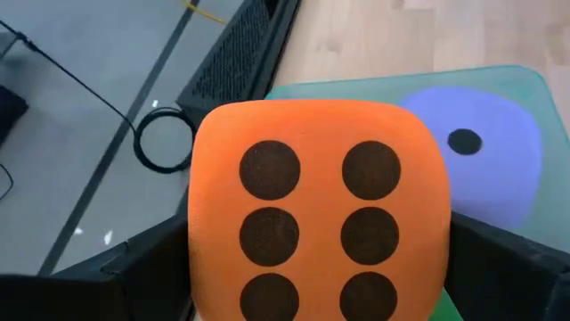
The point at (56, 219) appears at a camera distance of 129.9 cm.
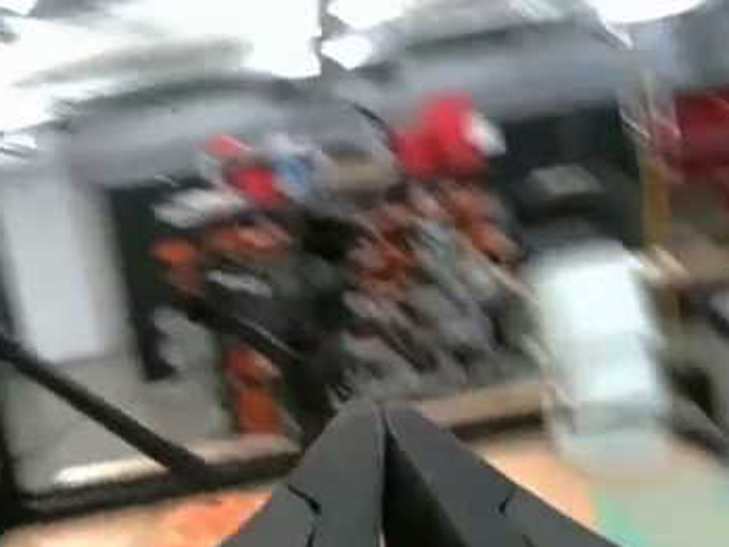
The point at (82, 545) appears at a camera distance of 64.9 cm.
